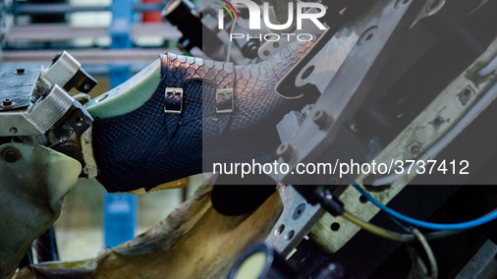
- How far is the blue leather shoe at x=189, y=119 from where the picture was taken in inches? No need to be exact. Reply in plain English.
- Approximately 37 inches.
- How far is the surface at x=465, y=32 from where the picture was taken in inches? No need to be exact. Reply in plain English.
- Approximately 32 inches.
- How far is the surface at x=475, y=132 from where the picture was taken in inches? No need to be exact. Reply in plain English.
- Approximately 32 inches.
- How far is the surface at x=76, y=151 from where the picture was taken in inches? No need to be exact. Reply in plain English.
- Approximately 37 inches.
